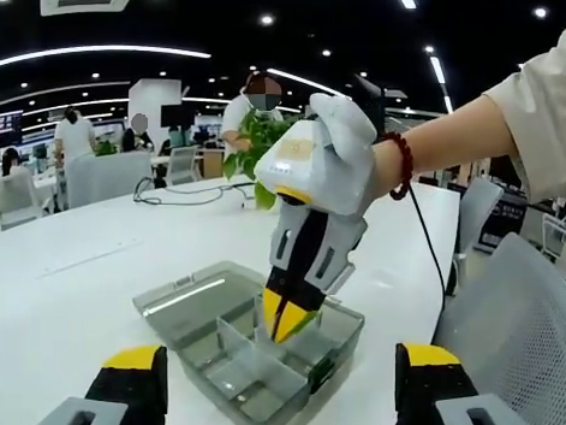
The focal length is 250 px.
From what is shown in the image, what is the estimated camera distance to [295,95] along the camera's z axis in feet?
18.114

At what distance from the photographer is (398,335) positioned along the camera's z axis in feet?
0.871

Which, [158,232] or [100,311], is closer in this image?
[100,311]

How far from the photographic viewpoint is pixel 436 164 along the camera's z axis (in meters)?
0.194

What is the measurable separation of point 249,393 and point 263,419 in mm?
72

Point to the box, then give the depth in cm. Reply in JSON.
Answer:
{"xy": [178, 297], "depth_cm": 28.6}

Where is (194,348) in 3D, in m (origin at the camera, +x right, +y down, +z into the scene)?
(-0.087, 0.130, 0.209)

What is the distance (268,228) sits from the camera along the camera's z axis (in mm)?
626

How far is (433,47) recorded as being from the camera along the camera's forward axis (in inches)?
121.40

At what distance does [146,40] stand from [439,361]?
4826 millimetres

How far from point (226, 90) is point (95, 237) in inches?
236.03

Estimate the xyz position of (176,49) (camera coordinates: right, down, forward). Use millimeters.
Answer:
(-1810, -2864, 3450)

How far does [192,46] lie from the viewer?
3659mm

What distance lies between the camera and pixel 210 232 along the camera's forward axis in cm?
57.9

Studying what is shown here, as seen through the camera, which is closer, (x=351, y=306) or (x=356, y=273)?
(x=351, y=306)

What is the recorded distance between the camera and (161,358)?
89 millimetres

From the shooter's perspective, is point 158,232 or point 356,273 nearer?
point 356,273

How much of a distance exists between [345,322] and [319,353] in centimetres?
4.6
